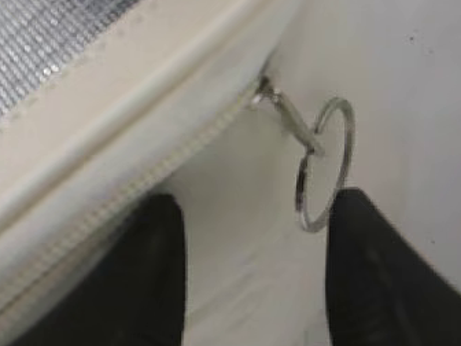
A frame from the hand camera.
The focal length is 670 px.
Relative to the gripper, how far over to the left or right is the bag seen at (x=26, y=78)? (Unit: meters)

It comes to 0.036 meters to the left.

